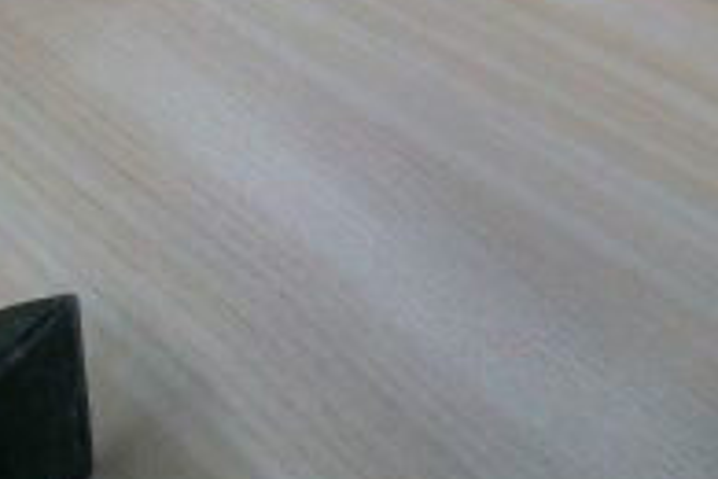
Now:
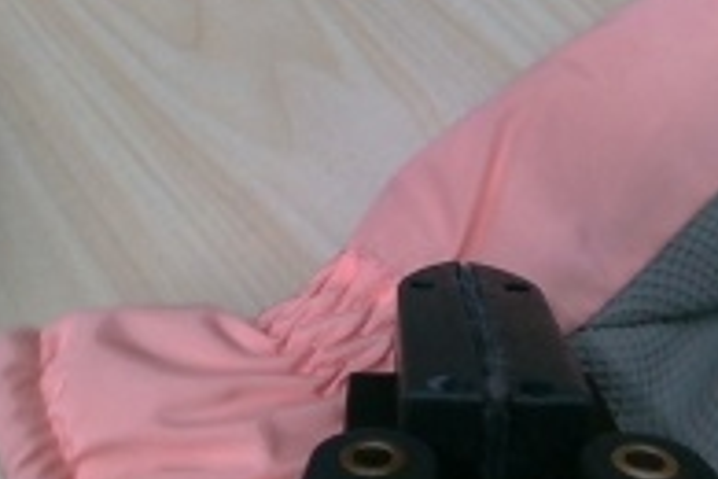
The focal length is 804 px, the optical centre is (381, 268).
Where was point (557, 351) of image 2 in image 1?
on the gripper
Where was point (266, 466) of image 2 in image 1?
out of view
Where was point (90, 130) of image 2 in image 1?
out of view
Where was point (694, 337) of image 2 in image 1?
out of view
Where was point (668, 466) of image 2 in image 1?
on the gripper
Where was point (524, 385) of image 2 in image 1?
on the gripper
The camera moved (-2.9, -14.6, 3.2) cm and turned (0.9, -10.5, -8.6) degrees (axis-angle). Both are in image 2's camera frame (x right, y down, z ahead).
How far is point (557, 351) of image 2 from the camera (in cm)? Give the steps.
Same point in image 1: it moves with the camera, so can't triangulate
Estimated depth ≈ 8.4 cm
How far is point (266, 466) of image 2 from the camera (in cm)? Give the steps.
Same point in image 1: out of view, so can't triangulate
Estimated depth ≈ 11.8 cm
